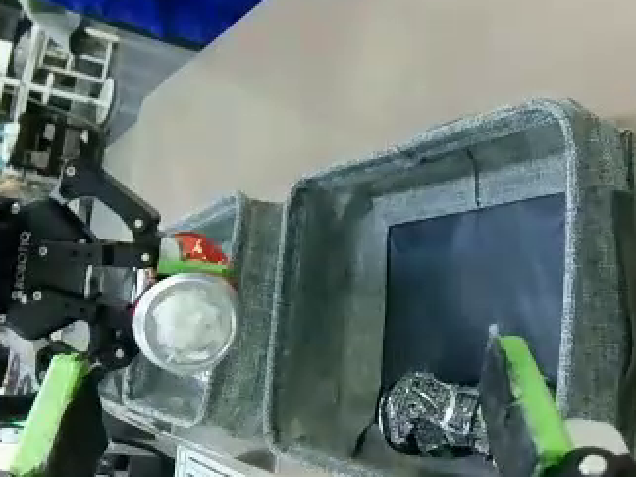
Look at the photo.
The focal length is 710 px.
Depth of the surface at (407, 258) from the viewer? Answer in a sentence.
It's roughly 55.5 centimetres from the lens.
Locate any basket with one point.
(615, 199)
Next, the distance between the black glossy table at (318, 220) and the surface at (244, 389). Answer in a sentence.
I can't answer that: there isn't a black glossy table in the photo.
